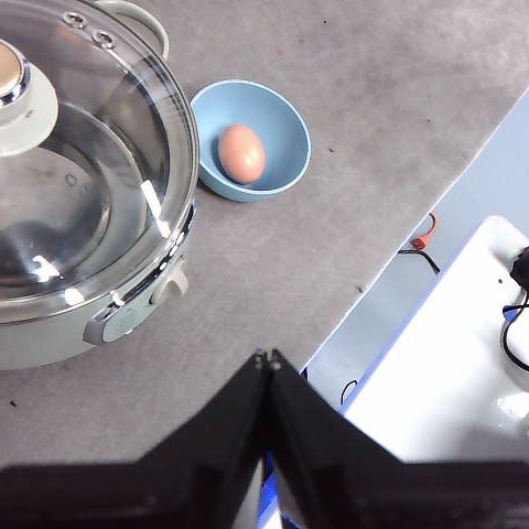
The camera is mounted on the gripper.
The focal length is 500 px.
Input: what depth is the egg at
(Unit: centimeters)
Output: 46.9
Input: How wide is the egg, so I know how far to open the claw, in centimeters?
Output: 4.3
